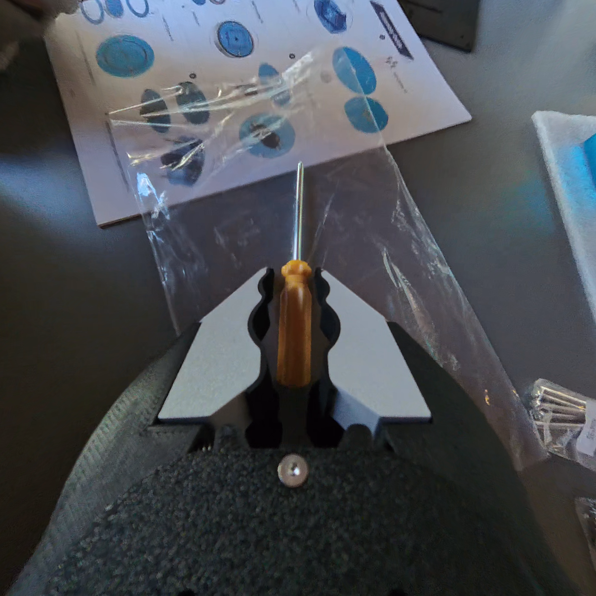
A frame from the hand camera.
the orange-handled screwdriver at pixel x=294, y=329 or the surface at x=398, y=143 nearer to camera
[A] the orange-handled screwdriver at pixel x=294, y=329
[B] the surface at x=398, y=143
[A] the orange-handled screwdriver at pixel x=294, y=329

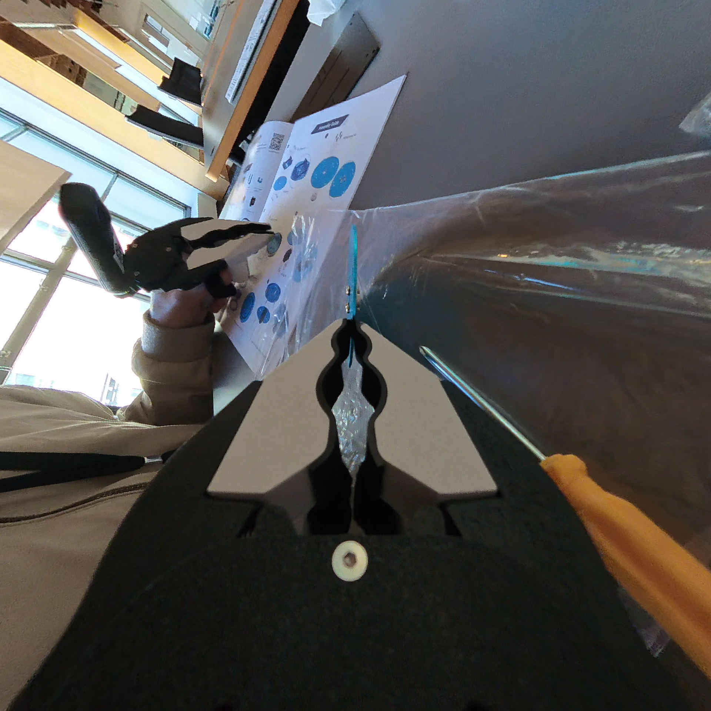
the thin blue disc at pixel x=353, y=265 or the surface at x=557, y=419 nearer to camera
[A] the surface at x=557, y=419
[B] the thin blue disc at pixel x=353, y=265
[A] the surface at x=557, y=419

